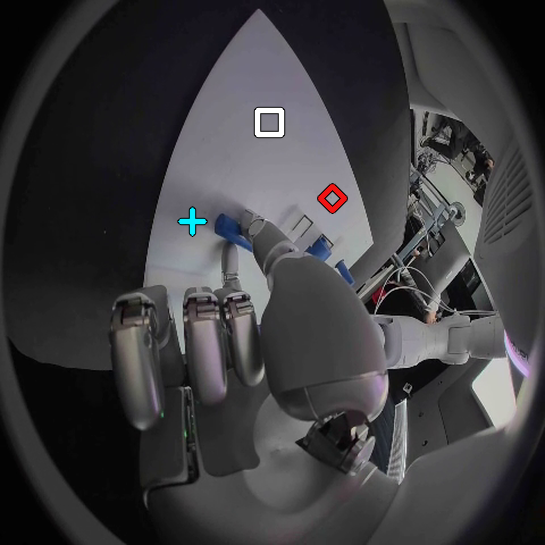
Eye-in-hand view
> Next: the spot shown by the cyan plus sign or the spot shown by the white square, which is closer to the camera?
spot shown by the white square
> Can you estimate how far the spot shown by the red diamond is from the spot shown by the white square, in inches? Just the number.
3.9
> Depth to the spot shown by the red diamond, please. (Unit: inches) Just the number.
6.0
